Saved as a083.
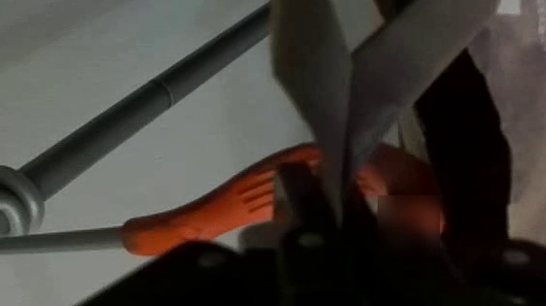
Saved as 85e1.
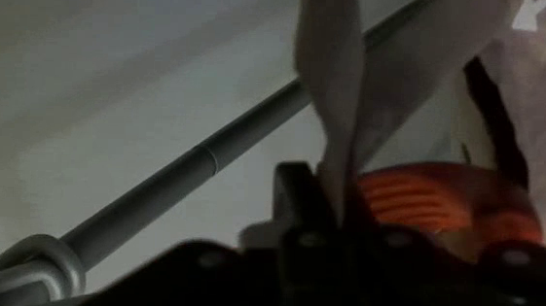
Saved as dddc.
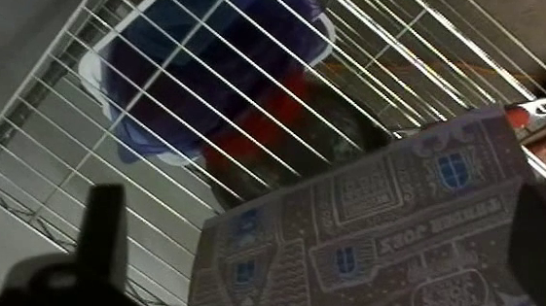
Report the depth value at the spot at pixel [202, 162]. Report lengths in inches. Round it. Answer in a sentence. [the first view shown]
I'd say 34 inches.

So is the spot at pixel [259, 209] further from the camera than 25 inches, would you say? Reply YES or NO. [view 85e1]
YES

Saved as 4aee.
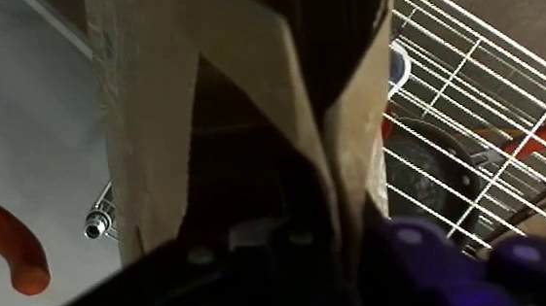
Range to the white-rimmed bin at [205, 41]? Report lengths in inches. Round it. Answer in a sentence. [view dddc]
The white-rimmed bin at [205, 41] sits about 33 inches away.

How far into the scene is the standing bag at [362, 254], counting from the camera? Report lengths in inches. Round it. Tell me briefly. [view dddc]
23 inches from the camera.

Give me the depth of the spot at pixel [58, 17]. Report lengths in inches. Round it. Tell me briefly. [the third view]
53 inches.

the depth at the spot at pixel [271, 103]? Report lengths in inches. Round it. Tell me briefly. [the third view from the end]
Approximately 25 inches.

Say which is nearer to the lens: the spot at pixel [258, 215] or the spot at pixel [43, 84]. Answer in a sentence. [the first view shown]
The spot at pixel [258, 215] is closer.

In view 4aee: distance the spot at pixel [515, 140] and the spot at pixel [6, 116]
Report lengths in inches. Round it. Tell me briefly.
approx 30 inches

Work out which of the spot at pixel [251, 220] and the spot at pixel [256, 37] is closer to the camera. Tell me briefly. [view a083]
The spot at pixel [251, 220], by the look of it.

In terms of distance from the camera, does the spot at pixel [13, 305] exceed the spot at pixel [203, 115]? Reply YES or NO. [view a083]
NO

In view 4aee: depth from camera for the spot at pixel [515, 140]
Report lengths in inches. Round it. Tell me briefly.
Maybe 42 inches.

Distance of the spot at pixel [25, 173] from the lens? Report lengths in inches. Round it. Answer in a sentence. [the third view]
The camera is 35 inches from the spot at pixel [25, 173].

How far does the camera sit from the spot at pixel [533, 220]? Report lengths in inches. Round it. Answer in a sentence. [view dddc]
The depth is 6 inches.

